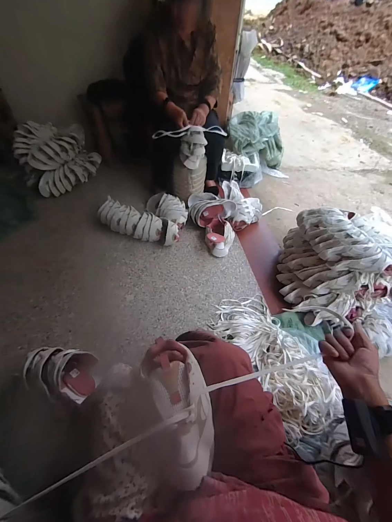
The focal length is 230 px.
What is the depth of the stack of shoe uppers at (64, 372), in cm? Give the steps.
Edge pixels: (23, 378), (94, 379)
True size ~ 25.5 cm
Apparent size = sqrt((94 - 23)**2 + (379 - 378)**2) = 71 px
Depth = focal length * true size / apparent size = 230 * 25.5 / 71 = 82.6 cm
